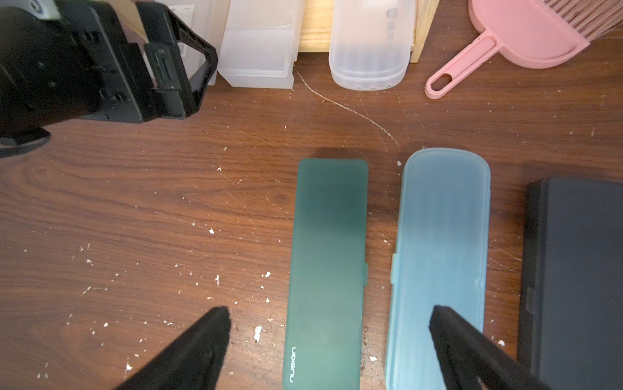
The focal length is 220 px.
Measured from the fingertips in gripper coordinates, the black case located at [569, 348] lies 0.194 metres to the right, 0.087 metres down and 0.041 metres forward.
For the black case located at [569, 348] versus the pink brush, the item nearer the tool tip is the black case.
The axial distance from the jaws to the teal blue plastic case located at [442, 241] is 0.101 metres.
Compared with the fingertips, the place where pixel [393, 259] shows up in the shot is higher.
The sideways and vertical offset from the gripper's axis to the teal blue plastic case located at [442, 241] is 0.112 metres to the right and 0.037 metres down.
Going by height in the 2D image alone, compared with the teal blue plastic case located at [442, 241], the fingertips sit lower.
